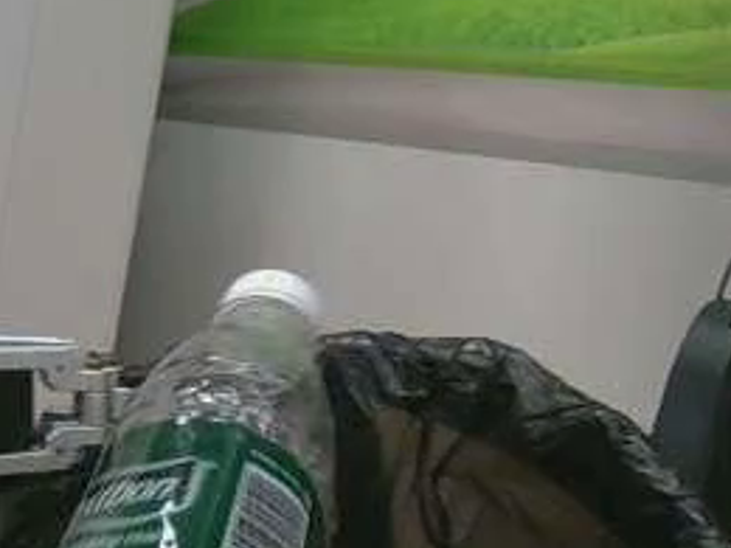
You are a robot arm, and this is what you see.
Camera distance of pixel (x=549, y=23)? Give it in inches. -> Approximately 45.2 in.
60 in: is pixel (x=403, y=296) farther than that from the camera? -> No
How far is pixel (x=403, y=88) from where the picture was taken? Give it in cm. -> About 124.9 cm from the camera.
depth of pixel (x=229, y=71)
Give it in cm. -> Somewhere near 141.1 cm.
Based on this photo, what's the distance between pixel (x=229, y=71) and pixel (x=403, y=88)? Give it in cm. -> Roughly 27.3 cm.
